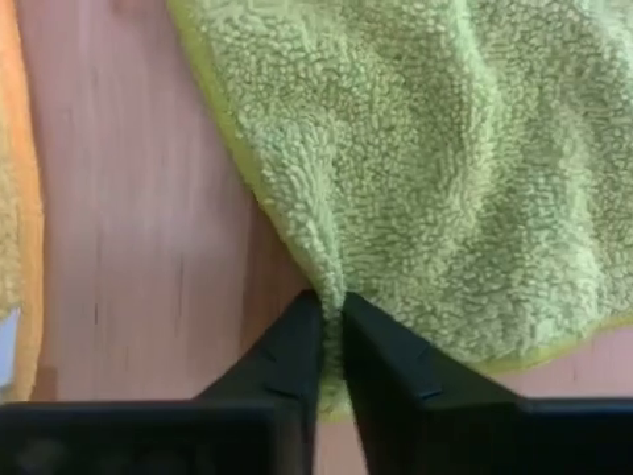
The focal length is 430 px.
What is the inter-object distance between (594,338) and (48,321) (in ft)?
0.45

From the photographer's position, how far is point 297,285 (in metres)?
0.10

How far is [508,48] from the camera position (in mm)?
105

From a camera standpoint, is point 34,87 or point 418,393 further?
point 34,87

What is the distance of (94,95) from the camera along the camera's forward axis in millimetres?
89

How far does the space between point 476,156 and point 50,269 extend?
0.334ft

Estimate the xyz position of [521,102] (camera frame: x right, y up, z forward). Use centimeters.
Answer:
(5.1, 3.3, 10.7)

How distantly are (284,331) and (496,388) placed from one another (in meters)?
0.04

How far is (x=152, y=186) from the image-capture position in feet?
0.31

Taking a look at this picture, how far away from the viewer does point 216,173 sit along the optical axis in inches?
3.81

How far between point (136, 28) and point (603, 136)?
11.3cm

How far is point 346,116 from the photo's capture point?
101 mm

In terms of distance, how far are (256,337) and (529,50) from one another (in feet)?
0.31

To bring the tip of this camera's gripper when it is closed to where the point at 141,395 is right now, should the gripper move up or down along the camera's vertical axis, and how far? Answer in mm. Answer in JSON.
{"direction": "down", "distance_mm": 19}

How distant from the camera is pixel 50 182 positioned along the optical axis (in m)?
0.09

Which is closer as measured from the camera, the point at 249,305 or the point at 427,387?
the point at 427,387

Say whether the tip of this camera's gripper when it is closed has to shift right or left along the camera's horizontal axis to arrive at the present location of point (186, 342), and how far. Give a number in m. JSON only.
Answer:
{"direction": "left", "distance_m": 0.036}

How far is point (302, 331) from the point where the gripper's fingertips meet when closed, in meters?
0.03

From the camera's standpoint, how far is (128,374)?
0.320ft

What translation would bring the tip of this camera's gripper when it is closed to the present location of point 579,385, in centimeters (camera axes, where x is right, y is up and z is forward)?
(6.6, -2.2, 0.9)

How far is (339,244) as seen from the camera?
0.342 ft

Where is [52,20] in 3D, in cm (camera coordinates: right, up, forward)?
(-5.5, 4.5, 8.5)

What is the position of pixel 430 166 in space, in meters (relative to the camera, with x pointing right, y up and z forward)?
(0.027, 0.017, 0.104)

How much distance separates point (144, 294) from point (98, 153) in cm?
3.3

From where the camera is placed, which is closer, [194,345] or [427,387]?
[427,387]
